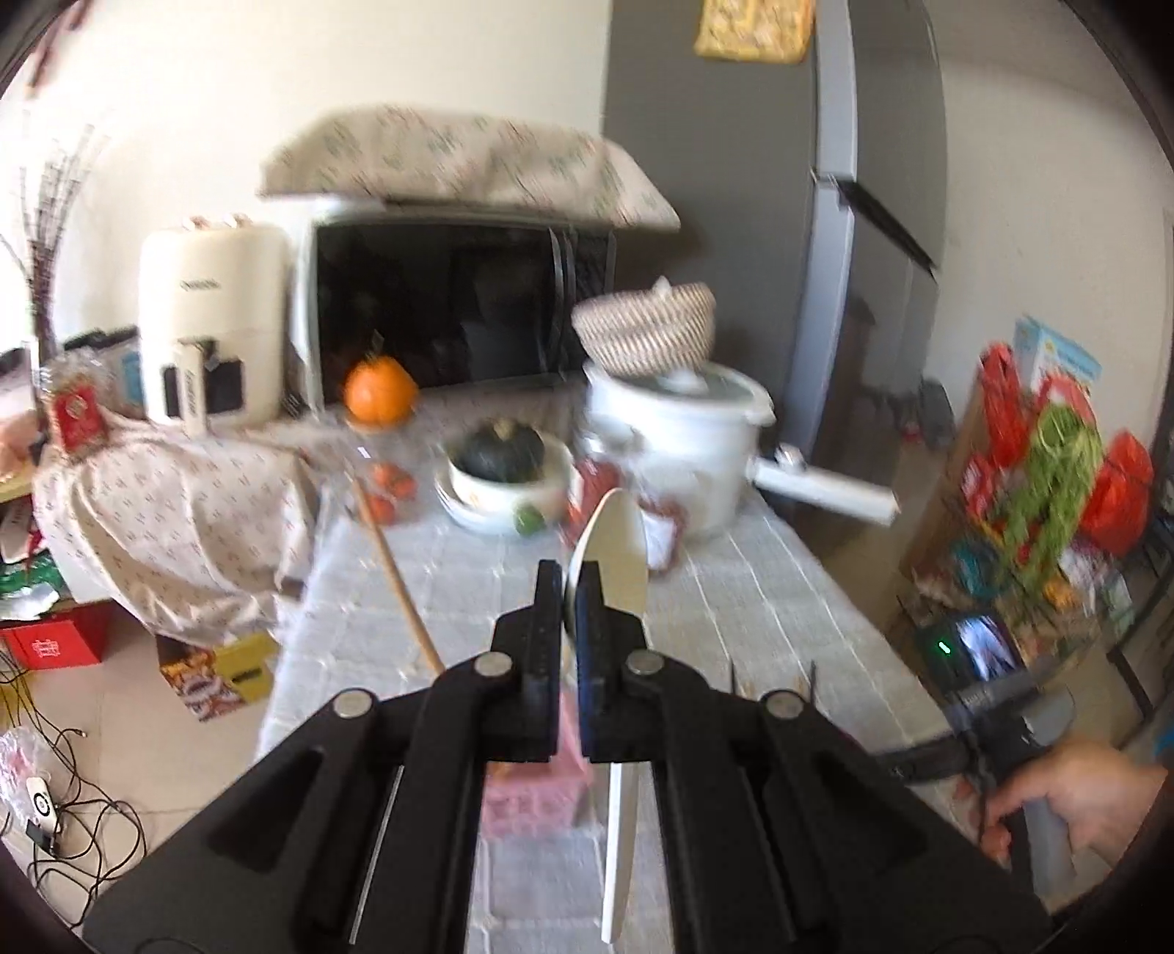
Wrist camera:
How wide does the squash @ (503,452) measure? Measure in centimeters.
10.0 cm

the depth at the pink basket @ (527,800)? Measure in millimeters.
187 mm

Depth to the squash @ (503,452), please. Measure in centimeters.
51.0 cm

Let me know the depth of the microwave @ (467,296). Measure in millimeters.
565 mm

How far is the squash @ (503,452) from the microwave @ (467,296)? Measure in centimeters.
22.6 cm

